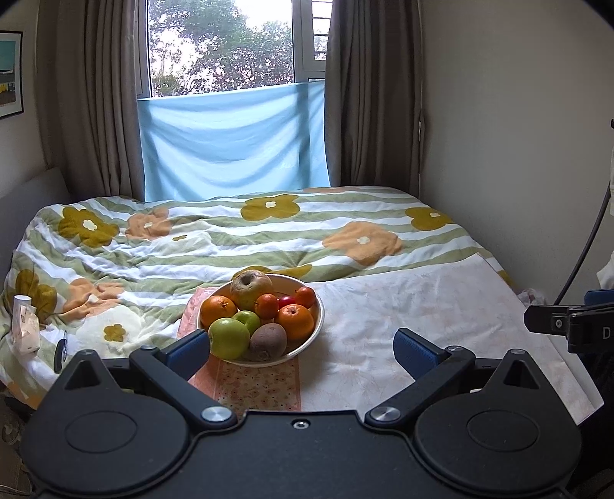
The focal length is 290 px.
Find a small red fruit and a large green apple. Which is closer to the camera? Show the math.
Small red fruit: pixel (306, 295), depth: about 44.6 cm
Large green apple: pixel (229, 335), depth: about 34.0 cm
Comparison: 34.0 < 44.6
Closer to the camera: large green apple
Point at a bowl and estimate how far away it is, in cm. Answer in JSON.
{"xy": [284, 285], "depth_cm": 50.5}
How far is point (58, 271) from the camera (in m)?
0.783
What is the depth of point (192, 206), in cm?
127.7
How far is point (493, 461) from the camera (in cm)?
3.8
